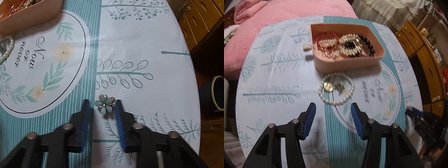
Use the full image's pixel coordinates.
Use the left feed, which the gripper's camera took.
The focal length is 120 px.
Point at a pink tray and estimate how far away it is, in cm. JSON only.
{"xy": [37, 16], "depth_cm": 17.4}
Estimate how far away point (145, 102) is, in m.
0.13
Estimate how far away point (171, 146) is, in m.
0.06
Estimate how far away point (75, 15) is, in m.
0.19
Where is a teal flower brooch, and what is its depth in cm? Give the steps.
Position in the image: (105, 105)
Edge pixels: (102, 114), (106, 94)
Apparent span = sqrt((106 - 102)**2 + (114 - 94)**2) = 20 px
Real span ~ 2.2 cm
Distance from the camera = focal length * real span / apparent span = 120 * 2.2 / 20 = 13.2 cm
